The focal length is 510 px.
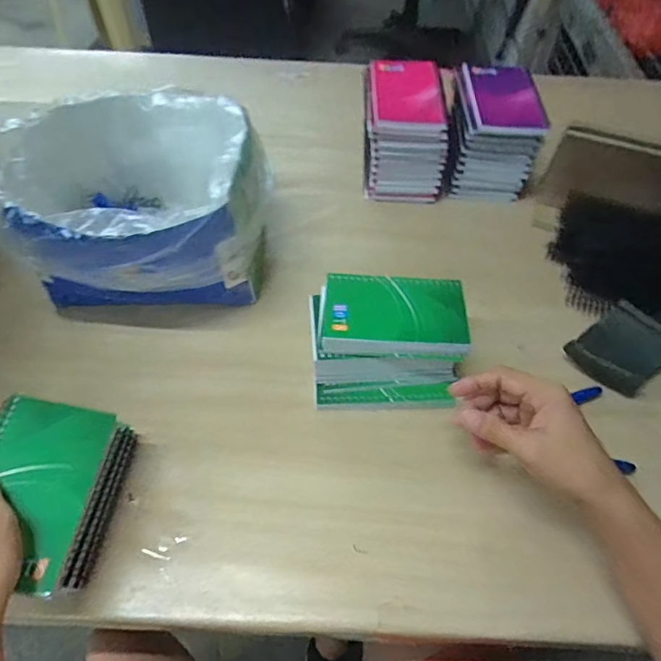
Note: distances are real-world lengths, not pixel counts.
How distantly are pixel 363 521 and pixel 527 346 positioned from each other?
0.839 ft

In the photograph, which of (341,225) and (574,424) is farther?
(341,225)

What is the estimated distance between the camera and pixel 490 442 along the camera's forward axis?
1.265 feet

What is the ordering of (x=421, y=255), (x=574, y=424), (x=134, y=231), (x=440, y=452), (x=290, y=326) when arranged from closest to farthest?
(x=574, y=424)
(x=134, y=231)
(x=440, y=452)
(x=290, y=326)
(x=421, y=255)

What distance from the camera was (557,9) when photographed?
5.735 feet

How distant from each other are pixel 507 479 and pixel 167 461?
0.993 ft

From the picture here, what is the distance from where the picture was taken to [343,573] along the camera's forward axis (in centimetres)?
40.4

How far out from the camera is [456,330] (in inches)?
17.82

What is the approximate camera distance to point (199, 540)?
1.366 ft

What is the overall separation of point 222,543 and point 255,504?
0.131ft

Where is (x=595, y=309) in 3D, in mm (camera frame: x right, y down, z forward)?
(300, -24, 576)

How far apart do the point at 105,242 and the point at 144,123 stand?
210 millimetres

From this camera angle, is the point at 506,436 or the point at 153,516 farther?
the point at 153,516

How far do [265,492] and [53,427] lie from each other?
0.176 m

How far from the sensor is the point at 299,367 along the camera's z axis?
0.506 meters

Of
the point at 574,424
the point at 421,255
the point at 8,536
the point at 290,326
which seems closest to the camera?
the point at 8,536

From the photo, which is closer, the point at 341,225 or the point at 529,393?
the point at 529,393

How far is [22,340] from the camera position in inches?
21.02

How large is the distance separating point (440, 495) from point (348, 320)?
17.5cm

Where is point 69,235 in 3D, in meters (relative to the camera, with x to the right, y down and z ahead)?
(-0.214, -0.078, 0.417)

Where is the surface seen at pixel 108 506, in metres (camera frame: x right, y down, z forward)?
(-0.182, 0.144, 0.417)

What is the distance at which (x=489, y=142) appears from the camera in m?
0.616

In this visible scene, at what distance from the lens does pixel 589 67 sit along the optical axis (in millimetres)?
1547
